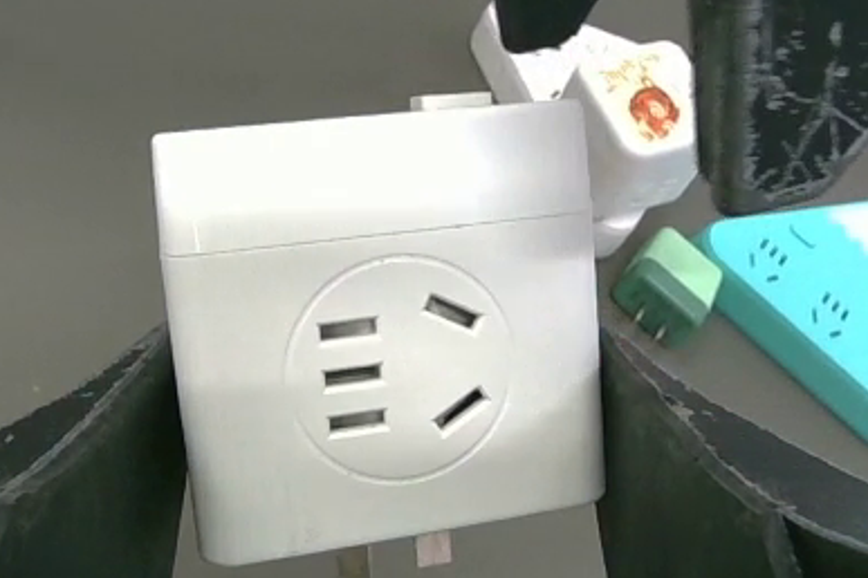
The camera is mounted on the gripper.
If a flashlight at the plug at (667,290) were aimed straight at the white cube socket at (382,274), which way across the photo would its beam point, left or right?
A: right B: left
Answer:
B: left
Making a collage where they overlap and the real depth order is kept, which of the white cube socket or the plug goes behind?
A: the white cube socket B: the plug
Answer:
B: the plug
Pushing the plug from its right side in the image, would it travel toward the middle or the edge of the photo?
A: the edge B: the middle
Answer:
B: the middle
If the camera faces along -z, as in OpenGL, which would have the smaller z coordinate, the white cube socket or the plug?
A: the plug B: the white cube socket
Answer:
A: the plug
